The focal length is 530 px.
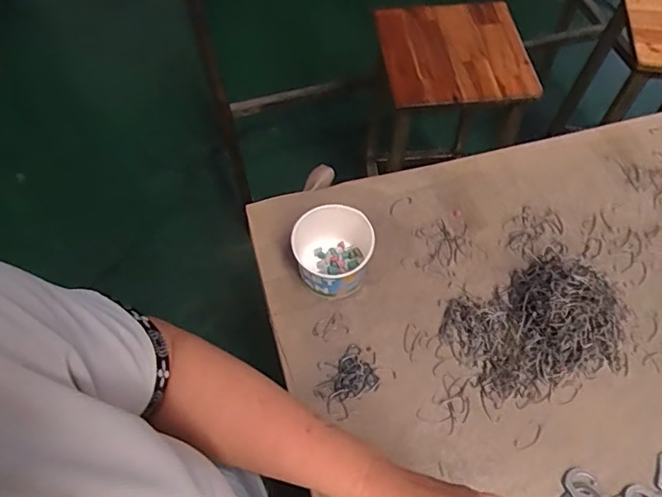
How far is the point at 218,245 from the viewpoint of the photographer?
5.150 ft

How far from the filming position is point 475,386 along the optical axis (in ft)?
1.921

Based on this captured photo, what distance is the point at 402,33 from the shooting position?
3.757 ft

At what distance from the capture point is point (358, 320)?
626 mm

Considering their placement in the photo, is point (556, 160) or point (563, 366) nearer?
point (563, 366)

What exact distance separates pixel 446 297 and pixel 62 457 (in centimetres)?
48.2

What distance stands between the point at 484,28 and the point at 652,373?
83.5cm

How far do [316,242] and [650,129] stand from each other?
0.529m

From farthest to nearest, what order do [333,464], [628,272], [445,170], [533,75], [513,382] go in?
[533,75] > [445,170] > [628,272] > [513,382] > [333,464]

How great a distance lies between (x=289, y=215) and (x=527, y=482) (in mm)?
409

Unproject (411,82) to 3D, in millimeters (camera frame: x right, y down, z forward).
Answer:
(175, -362, 1153)

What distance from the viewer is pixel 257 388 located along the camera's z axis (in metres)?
0.397

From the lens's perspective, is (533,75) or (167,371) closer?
(167,371)

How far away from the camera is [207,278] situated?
1596 millimetres

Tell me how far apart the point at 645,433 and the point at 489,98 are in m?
0.686

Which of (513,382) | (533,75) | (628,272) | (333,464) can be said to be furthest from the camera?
(533,75)

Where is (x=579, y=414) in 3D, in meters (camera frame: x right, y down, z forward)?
(0.266, 0.178, 0.569)

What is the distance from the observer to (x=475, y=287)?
0.645 meters

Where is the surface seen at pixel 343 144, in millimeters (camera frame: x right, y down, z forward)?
(47, -378, 1934)

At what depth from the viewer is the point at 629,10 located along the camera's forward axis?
3.774ft

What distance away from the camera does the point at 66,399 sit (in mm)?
241

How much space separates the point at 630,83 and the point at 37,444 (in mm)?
1319
